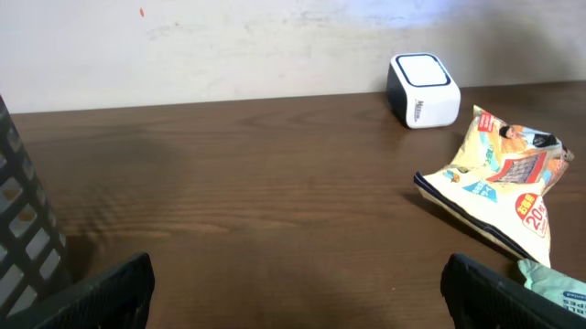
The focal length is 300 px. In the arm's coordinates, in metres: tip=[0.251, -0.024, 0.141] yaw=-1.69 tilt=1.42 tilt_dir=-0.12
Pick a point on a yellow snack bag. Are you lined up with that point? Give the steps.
Yellow snack bag: pixel (489, 187)
Going straight down, the gripper lands: below the image
Error right in the image ≈ 0.205 m
Error up in the image ≈ 0.187 m
Image right, in the arm's axes = (cos(yaw), sin(yaw)) = (cos(-1.69), sin(-1.69)) = (-0.119, -0.993)
Image up, in the arm's axes = (-sin(yaw), cos(yaw)) = (0.993, -0.119)
Move = error right × image right + error up × image up = 0.205 × (-0.119, -0.993) + 0.187 × (0.993, -0.119) = (0.161, -0.226) m
New position = tip + move = (0.251, -0.024) + (0.161, -0.226) = (0.412, -0.250) m
Distance to move = √(0.161² + (-0.226)²) = 0.277 m
Lined up (within 0.02 m)? 0.277 ≥ 0.02, so no
